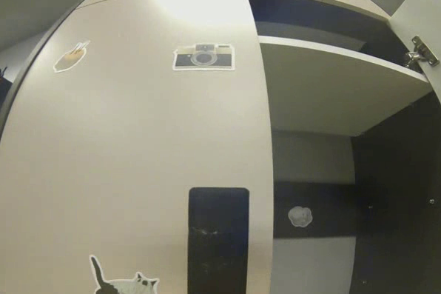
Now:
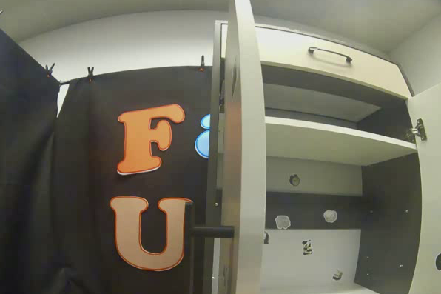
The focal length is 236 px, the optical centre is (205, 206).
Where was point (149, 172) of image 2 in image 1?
hidden
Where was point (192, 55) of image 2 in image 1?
hidden
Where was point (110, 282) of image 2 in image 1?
out of view
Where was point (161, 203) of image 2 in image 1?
hidden
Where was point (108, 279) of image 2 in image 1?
hidden
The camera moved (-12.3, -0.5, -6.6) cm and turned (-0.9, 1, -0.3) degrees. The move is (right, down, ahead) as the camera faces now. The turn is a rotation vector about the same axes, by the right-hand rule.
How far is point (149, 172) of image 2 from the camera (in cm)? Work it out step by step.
Match in image 1: hidden, so can't triangulate
Depth by eye ≈ 37.5 cm
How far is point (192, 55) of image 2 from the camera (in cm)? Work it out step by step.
Match in image 1: hidden, so can't triangulate
Depth by eye ≈ 40.7 cm
